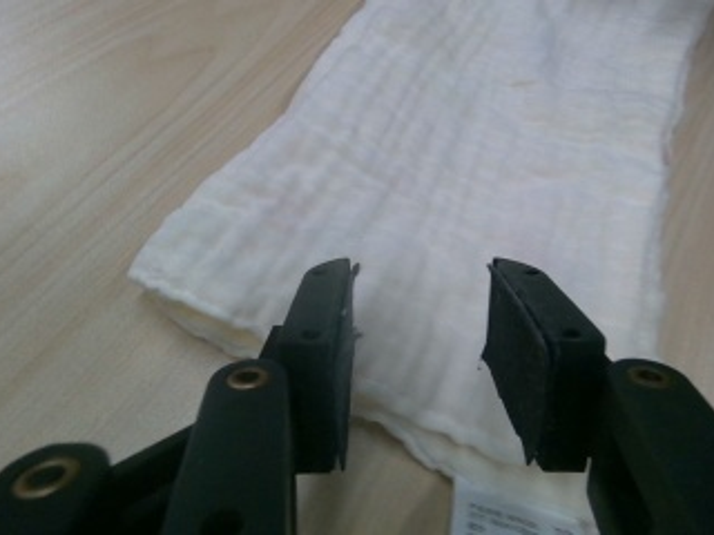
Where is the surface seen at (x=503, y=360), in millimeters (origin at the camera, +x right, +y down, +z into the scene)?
(27, 17, 89)

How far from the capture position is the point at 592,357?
6.9 centimetres

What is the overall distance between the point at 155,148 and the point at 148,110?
0.058 ft

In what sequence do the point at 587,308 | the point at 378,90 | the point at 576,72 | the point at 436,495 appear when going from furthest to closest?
1. the point at 576,72
2. the point at 378,90
3. the point at 587,308
4. the point at 436,495

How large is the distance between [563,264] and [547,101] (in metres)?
0.078

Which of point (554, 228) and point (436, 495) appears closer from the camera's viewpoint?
point (436, 495)

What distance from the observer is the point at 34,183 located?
0.149 meters

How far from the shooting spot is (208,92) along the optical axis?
176 mm

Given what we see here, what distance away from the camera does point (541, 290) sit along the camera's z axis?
8.5 cm

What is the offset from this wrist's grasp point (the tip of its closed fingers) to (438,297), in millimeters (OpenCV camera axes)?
(11, 2, 33)

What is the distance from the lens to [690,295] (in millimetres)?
158

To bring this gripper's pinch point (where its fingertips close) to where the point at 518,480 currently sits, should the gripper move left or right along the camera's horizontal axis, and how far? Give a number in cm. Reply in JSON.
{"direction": "right", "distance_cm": 2.8}

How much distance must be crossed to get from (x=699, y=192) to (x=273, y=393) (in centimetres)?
19.1

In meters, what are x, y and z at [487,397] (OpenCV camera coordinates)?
(0.036, 0.036, 0.133)

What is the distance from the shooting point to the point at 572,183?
0.176 m

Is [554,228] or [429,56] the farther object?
[429,56]

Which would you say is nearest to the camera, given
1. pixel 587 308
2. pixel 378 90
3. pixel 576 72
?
pixel 587 308

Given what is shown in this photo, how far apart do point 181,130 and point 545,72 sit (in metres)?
0.149

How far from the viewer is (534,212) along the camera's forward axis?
0.167m

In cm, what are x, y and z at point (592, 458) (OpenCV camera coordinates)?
(3.6, 2.9, 7.2)

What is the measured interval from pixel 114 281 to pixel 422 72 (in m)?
0.134

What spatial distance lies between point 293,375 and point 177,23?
176mm

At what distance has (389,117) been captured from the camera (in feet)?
0.579

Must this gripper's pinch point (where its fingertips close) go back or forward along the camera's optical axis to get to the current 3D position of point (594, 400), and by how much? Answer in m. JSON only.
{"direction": "back", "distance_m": 0.042}

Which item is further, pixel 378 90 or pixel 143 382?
pixel 378 90

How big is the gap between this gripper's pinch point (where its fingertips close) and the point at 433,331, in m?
0.031

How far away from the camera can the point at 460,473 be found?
12.2 cm
